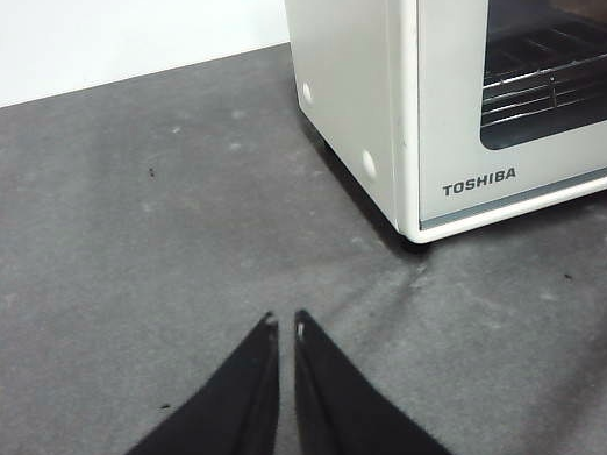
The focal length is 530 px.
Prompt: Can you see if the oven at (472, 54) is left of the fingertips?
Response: No

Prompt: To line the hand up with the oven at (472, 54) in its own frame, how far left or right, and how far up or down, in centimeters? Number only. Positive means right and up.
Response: [8.2, 4.9]

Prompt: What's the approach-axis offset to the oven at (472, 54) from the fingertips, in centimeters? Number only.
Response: 13.9

